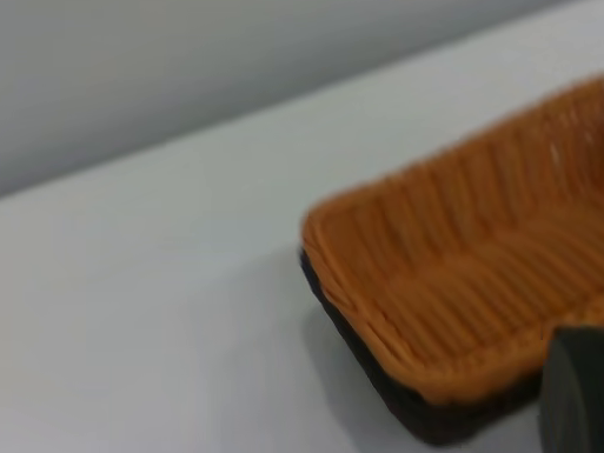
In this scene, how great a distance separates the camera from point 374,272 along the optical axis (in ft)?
1.843

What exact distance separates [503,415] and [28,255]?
0.475 m

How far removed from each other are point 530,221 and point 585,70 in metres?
0.324

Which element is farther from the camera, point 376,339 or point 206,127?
point 206,127

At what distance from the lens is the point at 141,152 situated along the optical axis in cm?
80.9

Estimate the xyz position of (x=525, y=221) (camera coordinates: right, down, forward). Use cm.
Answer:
(18.6, -0.4, 59.5)

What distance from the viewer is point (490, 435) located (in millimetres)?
524

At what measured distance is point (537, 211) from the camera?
0.597 metres

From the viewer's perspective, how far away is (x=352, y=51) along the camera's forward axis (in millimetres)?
941

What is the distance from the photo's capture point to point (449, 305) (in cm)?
54.6

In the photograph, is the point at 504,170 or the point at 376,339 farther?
the point at 504,170

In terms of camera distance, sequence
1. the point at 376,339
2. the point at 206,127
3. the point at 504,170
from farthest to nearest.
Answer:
the point at 206,127, the point at 504,170, the point at 376,339

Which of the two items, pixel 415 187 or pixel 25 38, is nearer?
pixel 415 187

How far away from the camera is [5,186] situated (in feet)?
2.730

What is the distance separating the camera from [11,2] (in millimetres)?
714

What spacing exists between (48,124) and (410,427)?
0.552 meters

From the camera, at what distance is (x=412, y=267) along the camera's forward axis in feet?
1.871

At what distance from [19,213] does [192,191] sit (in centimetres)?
17.8

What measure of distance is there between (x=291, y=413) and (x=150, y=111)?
44.9cm

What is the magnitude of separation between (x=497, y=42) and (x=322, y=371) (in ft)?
1.687

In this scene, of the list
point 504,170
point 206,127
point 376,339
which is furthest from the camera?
point 206,127

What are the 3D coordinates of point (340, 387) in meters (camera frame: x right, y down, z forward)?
(0.030, 0.126, 0.564)

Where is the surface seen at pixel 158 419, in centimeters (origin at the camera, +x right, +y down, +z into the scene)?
(-11.0, 14.9, 56.3)
